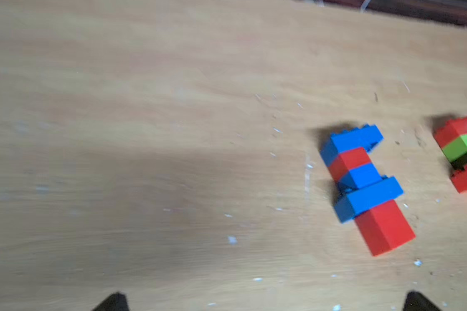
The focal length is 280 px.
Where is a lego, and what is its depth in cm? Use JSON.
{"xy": [366, 193], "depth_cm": 27.7}
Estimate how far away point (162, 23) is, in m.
0.360
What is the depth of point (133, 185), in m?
0.254
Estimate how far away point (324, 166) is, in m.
0.316
